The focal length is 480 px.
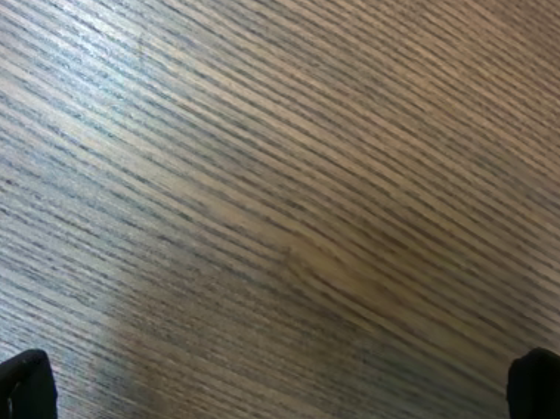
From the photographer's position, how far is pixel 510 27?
4.88 inches

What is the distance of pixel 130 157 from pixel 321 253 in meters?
0.053

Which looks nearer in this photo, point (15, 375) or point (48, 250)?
point (15, 375)

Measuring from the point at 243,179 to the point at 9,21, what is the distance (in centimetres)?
6.8

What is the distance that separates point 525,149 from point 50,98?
0.122 m

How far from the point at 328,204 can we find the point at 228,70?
0.138ft

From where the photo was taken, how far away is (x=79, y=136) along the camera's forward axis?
0.119 m

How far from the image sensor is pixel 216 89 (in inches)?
4.74

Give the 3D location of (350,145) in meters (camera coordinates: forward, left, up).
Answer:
(0.122, -0.018, 0.016)

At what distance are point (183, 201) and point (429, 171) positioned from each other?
6.3 centimetres

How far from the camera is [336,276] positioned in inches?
4.84

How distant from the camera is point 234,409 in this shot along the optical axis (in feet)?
0.401

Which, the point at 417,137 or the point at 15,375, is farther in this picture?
the point at 417,137

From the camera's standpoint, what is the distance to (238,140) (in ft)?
0.397

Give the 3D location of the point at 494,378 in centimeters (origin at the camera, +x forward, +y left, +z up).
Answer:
(12.6, -5.7, -4.5)

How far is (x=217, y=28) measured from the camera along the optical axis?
0.394 feet

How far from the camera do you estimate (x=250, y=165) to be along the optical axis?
0.398 ft

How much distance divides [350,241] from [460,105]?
46mm

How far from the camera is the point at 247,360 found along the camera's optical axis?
0.401ft

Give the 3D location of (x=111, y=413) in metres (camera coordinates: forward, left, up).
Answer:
(0.121, 0.042, -0.051)
